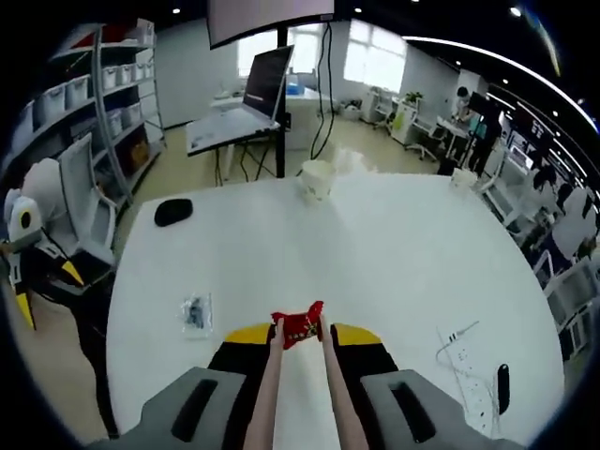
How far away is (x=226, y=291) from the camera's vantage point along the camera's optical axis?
11.24 inches

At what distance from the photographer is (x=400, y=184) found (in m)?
0.549

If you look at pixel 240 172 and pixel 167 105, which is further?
pixel 167 105

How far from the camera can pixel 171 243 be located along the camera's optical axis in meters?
0.337

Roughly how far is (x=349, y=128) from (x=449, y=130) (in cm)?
192.3

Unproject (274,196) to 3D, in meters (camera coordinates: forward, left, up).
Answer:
(0.454, 0.067, 0.082)

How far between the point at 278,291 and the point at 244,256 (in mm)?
90

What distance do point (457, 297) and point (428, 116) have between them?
11.058ft

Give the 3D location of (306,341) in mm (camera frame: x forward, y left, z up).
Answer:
(243, -4, -151)

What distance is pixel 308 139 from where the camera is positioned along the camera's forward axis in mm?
2392

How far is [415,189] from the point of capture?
0.539 m

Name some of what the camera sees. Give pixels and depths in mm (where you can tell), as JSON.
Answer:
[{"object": "table", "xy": [394, 272], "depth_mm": 331}, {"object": "cup", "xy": [317, 180], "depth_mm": 386}, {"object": "power strip", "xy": [469, 361]}, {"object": "mouse", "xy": [172, 212], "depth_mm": 370}, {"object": "packet", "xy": [196, 312], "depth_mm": 242}]

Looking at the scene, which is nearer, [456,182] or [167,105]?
[456,182]

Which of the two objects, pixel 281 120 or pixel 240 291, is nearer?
pixel 240 291

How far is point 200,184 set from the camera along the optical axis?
1.770m

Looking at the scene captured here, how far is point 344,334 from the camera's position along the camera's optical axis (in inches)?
3.41

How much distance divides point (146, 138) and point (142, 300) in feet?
10.961

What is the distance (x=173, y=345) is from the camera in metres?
0.210
